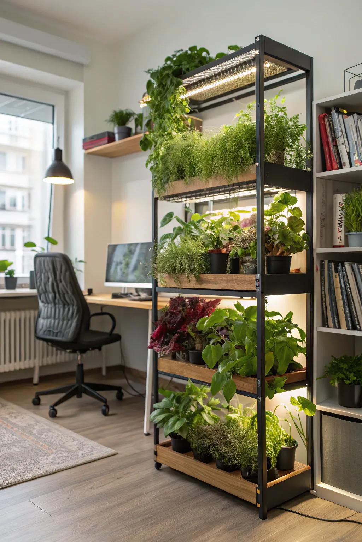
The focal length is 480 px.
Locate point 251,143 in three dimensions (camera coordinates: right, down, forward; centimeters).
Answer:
(30, -54, 204)

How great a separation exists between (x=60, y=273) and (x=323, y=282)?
1863 mm

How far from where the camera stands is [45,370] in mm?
4270

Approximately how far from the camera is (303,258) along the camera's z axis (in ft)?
7.76

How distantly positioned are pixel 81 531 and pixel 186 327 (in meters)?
0.98

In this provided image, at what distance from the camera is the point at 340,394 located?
6.89 feet

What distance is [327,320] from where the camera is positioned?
2.16 m

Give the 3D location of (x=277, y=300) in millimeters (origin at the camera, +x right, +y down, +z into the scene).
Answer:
(508, 156, 2537)

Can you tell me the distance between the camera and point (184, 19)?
11.6 ft

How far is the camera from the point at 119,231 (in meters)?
4.36

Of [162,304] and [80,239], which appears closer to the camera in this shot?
[162,304]

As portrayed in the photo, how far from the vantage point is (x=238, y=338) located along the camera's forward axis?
209 centimetres

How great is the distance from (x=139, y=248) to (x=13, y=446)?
1643mm

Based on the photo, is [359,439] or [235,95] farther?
[235,95]

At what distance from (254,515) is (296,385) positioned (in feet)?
1.86

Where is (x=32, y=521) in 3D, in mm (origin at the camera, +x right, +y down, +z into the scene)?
(-598, 1009, 1935)

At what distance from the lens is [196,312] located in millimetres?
2385

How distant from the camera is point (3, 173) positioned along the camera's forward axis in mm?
4145

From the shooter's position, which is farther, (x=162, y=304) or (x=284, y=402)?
(x=162, y=304)

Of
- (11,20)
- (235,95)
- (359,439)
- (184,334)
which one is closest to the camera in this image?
(359,439)

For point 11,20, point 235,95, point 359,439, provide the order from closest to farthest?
point 359,439 → point 235,95 → point 11,20

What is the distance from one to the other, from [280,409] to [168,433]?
614mm

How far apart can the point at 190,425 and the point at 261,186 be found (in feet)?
3.92
